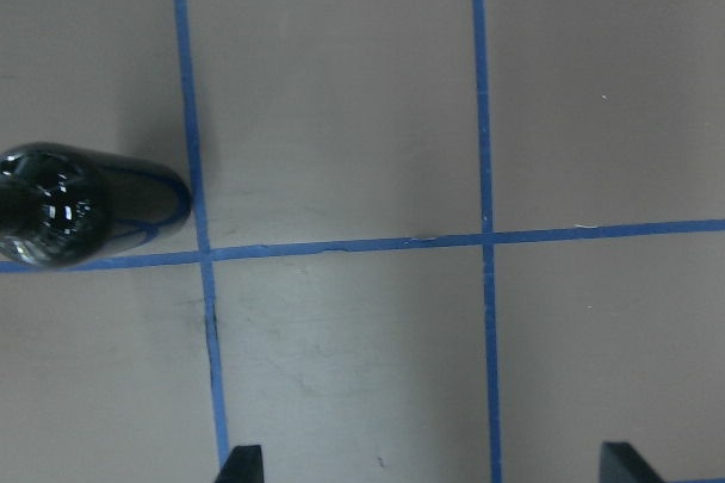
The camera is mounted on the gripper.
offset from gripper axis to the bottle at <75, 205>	181 mm to the left and 71 mm up
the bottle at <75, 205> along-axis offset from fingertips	148 mm
